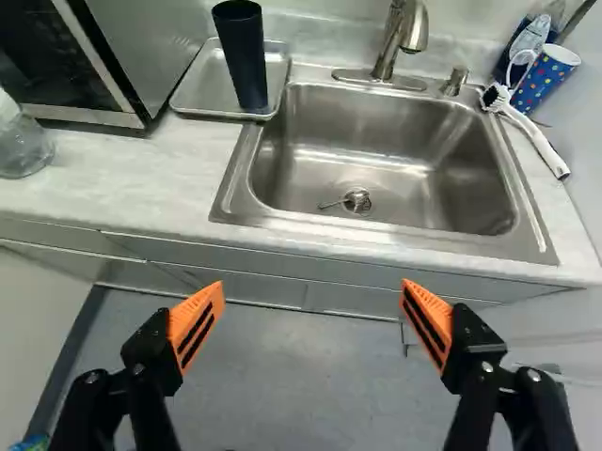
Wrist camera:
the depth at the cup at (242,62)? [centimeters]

42.5

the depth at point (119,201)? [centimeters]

39.0

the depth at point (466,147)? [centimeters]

60.0

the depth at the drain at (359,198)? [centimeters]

68.6

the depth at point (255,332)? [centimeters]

106.3

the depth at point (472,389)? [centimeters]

9.4

